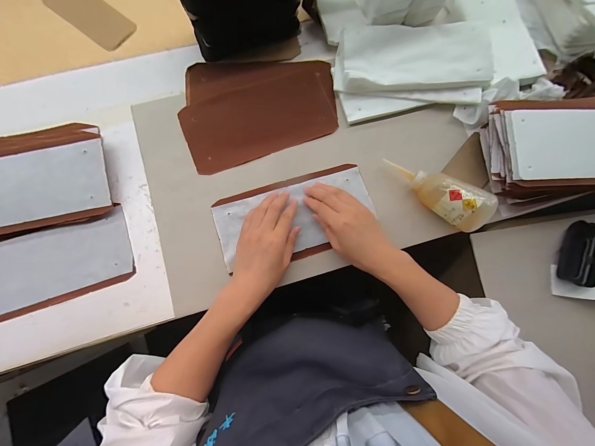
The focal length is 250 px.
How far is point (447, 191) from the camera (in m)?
0.374
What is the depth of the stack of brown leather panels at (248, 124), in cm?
45.0
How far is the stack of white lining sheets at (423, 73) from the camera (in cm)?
44.7
